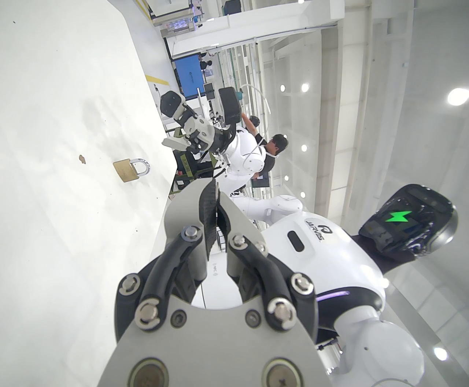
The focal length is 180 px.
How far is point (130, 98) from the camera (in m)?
0.485
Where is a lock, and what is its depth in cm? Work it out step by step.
Position in the image: (126, 169)
Edge pixels: (130, 159), (135, 179)
Size in the image = sqrt((135 - 130)^2 + (179 - 159)^2) = 21 px
Actual size ≈ 4.3 cm
Depth = focal length * actual size / size in the image = 180 * 4.3 / 21 = 36.9 cm
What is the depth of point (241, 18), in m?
3.403
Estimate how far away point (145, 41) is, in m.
3.044
